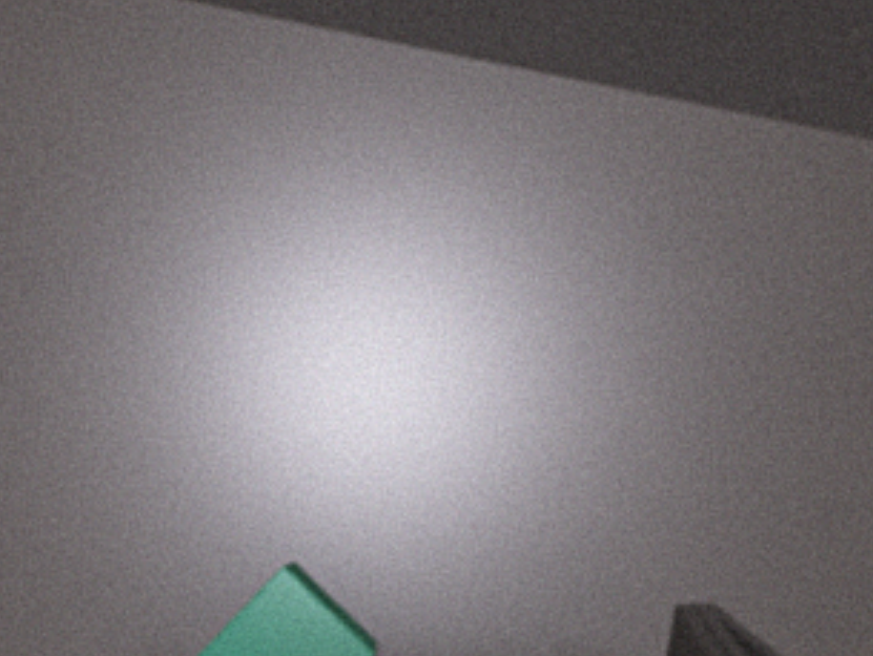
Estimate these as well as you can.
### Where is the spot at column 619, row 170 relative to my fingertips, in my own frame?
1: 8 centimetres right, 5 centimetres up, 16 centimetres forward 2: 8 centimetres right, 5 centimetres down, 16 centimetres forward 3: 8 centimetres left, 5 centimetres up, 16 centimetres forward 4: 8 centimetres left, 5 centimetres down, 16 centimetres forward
1

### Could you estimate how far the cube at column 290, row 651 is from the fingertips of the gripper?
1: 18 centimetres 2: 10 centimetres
2

